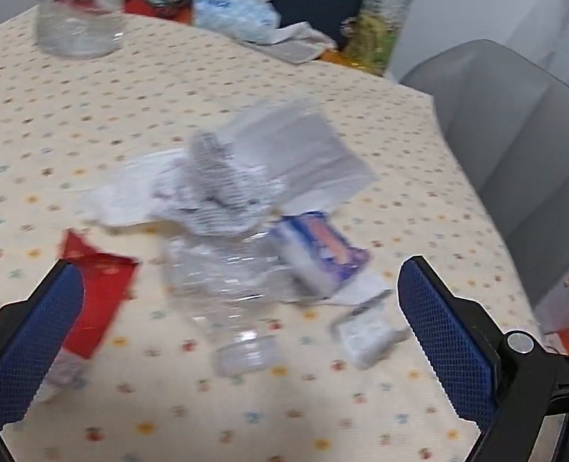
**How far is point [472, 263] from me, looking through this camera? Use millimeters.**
343

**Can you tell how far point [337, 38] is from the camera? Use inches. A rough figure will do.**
27

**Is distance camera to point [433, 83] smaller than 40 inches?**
Yes.

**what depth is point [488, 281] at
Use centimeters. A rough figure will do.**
33

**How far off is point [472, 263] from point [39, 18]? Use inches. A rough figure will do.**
22

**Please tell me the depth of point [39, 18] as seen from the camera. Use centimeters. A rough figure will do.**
36

